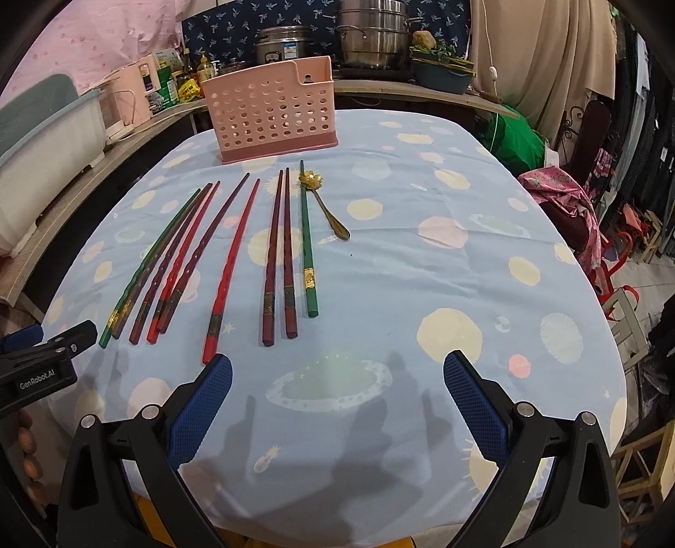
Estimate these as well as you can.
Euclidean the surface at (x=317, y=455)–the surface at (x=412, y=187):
27.2 centimetres.
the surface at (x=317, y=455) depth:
12.2 centimetres.
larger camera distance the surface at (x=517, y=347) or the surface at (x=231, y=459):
The surface at (x=517, y=347).
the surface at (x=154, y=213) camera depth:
28.5 centimetres.
